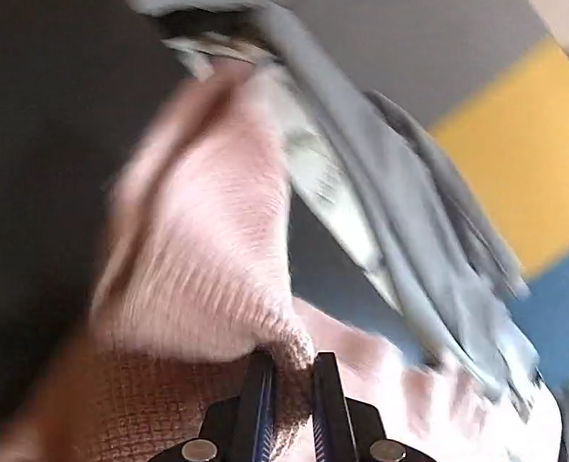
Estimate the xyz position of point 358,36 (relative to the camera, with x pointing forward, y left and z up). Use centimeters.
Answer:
(79.7, -14.3, 38.3)

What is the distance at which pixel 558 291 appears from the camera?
85.1cm

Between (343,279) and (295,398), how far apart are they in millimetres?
239

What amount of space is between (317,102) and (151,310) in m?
0.579

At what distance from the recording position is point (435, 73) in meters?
0.781

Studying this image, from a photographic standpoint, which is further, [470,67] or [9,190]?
[470,67]

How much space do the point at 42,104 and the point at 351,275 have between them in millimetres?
266

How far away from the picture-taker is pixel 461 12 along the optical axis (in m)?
0.737

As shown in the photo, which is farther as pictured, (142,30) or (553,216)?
(553,216)

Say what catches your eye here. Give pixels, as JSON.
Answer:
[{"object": "sweater", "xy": [193, 242]}]

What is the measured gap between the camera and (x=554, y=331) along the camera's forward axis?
0.881 metres

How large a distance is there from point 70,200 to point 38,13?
14.7cm

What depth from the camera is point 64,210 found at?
19.2cm

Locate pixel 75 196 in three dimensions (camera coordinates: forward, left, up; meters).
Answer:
(0.201, 0.104, 0.018)

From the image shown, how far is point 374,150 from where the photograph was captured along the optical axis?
66.8 centimetres

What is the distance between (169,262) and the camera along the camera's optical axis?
0.121 m

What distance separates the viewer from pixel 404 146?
0.712 m
